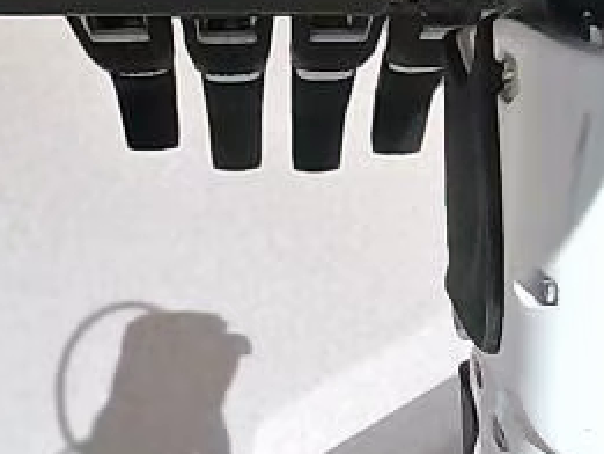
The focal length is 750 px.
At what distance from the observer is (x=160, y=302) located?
0.64m

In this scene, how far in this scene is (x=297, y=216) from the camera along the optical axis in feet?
2.25

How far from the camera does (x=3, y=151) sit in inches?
25.98

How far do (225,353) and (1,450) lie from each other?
18.6 centimetres

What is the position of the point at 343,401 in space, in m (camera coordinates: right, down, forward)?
(0.034, 0.146, 0.630)

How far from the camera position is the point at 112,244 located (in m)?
0.65

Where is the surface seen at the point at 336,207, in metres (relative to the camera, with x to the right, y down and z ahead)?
(0.031, -0.018, 0.696)

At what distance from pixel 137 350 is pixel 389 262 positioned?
236 mm

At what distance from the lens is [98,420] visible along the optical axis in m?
0.59

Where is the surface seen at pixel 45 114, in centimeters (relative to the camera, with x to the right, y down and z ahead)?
(-23.6, -10.3, 68.0)

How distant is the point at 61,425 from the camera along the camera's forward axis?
1.916 ft

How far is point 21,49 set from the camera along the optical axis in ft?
2.29

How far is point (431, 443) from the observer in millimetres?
624

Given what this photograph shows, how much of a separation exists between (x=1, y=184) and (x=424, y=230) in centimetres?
38.2

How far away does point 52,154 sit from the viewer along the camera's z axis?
2.188 ft
